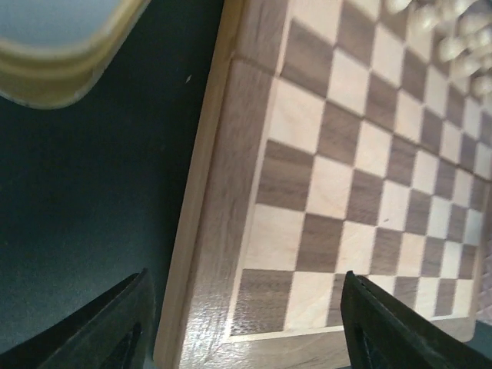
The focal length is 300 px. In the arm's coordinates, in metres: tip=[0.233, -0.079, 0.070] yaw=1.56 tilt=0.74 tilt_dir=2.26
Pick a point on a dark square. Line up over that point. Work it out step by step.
Dark square: pixel (286, 171)
Where the gripper would land: (200, 266)
Gap right in the image: about 0.045 m
Gap up in the image: about 0.040 m
Image right, in the arm's axes = (cos(yaw), sin(yaw)) = (cos(1.56), sin(1.56)) = (0.011, 1.000)
Image up, in the arm's axes = (-sin(yaw), cos(yaw)) = (-1.000, 0.011)
Move = gap right * image right + gap up * image up = 0.045 * (0.011, 1.000) + 0.040 * (-1.000, 0.011) = (-0.040, 0.045) m
New position = tip + move = (0.233, -0.079) + (-0.040, 0.045) = (0.193, -0.034) m
Length of the move = sqrt((-0.040)^2 + 0.045^2) = 0.060 m
Already lined up (within 0.02 m)? 0.060 >= 0.02, so no
